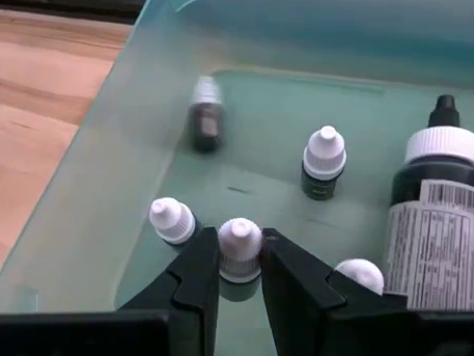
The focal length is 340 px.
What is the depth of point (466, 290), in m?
0.11
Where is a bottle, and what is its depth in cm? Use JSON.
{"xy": [436, 271], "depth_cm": 11.5}
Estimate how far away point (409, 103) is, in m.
0.18
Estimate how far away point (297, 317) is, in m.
0.07
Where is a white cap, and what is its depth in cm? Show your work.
Pixel: (325, 155)
Opposite edges: (304, 153), (345, 153)
Span in pixels = 345 - 304 = 41 px
True span ~ 1.6 cm
Distance from the camera = focal length * true span / span in pixels = 340 * 1.6 / 41 = 13.3 cm
